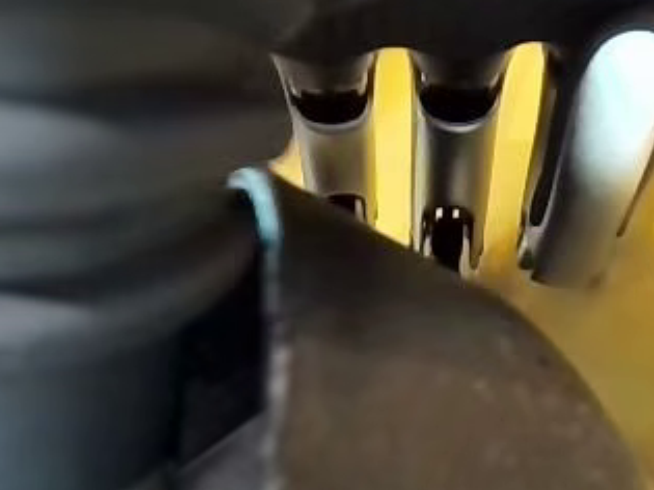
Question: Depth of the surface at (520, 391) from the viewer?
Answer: 6.8 cm

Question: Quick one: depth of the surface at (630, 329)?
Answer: 11.8 cm

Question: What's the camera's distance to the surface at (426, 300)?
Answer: 7.4 cm

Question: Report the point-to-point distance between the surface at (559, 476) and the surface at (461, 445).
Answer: 1.2 cm

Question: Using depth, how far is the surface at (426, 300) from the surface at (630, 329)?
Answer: 6.5 cm

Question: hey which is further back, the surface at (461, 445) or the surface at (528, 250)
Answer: the surface at (528, 250)

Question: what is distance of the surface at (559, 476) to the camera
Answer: 6.1 cm

